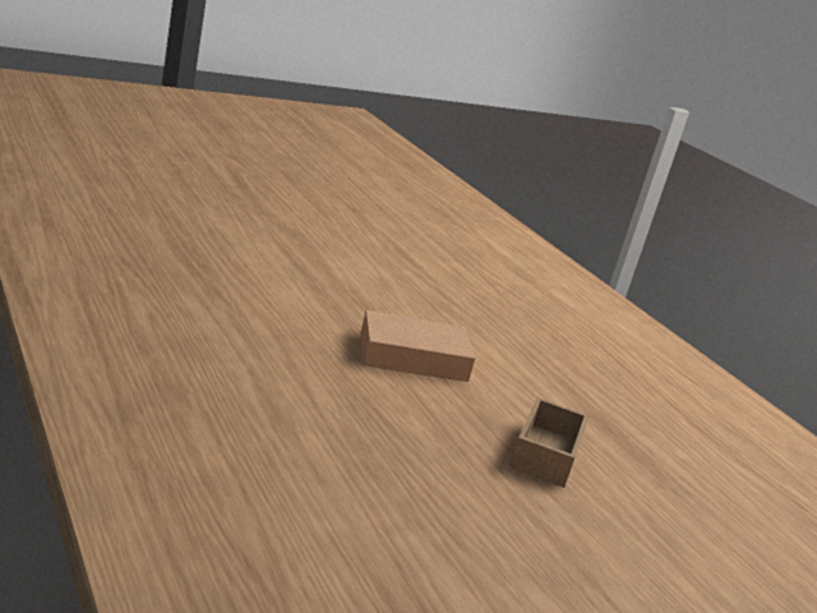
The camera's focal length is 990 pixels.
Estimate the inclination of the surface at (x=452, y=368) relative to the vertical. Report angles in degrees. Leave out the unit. 0
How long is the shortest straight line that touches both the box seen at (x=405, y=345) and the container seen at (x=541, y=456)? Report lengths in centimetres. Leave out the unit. 9.0
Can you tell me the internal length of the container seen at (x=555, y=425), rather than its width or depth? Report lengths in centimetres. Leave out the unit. 8.5
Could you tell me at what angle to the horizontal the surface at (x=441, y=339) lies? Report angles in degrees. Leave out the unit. 0
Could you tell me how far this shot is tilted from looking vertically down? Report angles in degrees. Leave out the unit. 67
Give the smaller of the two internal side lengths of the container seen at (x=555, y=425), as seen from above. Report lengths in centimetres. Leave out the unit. 4.6
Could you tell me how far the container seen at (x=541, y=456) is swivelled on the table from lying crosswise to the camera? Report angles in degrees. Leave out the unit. 72
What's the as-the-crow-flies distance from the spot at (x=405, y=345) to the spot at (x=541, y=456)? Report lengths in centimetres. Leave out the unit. 20.8
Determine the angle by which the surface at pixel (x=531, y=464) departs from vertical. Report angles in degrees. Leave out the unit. 0
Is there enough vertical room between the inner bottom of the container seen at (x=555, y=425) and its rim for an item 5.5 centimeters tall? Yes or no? no
